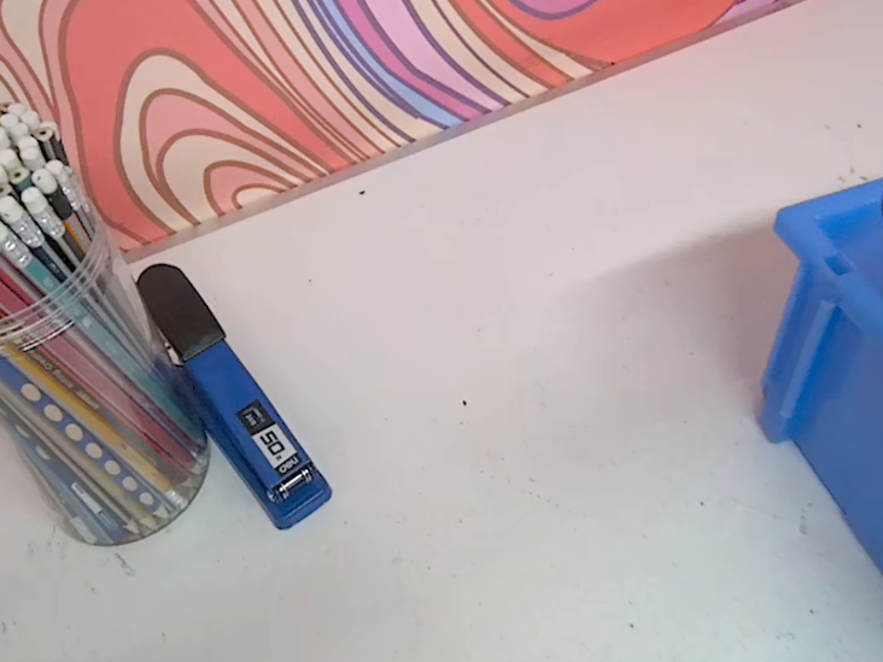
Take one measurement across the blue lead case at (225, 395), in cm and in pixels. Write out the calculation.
Actual span ~ 15.4 cm
Endpoints: (142, 272), (306, 515)
Apparent span = sqrt((306 - 142)**2 + (515 - 272)**2) = 293 px
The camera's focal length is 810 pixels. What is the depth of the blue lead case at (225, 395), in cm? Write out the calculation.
Distance = focal length * actual span / apparent span = 810 * 15.4 / 293 = 42.6 cm
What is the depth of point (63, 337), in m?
0.32
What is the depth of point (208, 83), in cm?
53.6
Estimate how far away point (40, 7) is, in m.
0.47
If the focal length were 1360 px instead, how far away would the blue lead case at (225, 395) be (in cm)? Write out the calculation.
Distance = focal length * actual span / apparent span = 1360 * 15.4 / 293 = 71.5 cm
